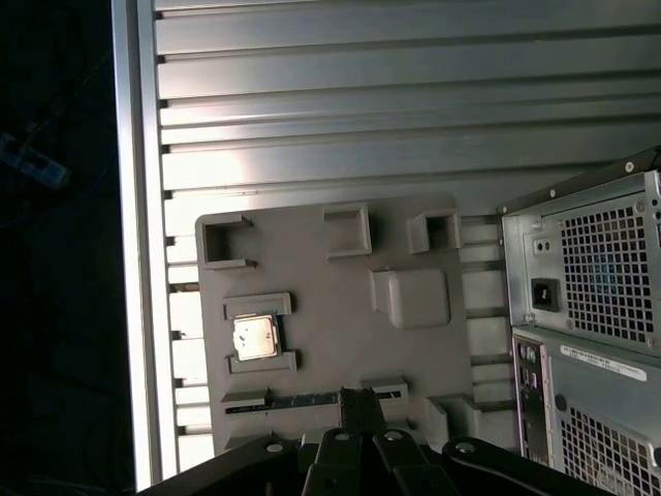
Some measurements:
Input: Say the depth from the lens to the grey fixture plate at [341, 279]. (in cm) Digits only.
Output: 34.0
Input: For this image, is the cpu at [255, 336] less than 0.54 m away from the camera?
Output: yes
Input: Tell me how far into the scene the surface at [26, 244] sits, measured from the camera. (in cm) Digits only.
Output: 115.2
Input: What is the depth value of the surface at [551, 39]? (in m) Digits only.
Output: 0.358
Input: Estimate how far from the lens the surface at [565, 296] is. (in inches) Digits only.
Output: 11.1
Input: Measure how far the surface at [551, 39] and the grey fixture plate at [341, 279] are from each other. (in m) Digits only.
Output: 0.282
